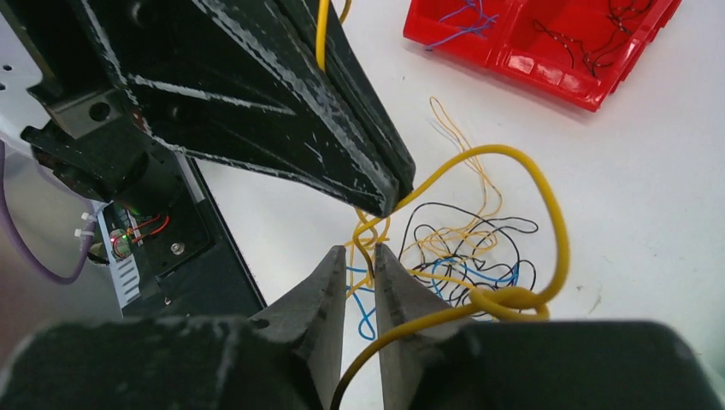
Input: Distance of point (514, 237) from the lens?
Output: 337 mm.
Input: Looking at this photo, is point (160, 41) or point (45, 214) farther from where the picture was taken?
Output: Point (45, 214).
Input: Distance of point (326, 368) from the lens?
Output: 72 mm.
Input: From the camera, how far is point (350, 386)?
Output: 303 mm.
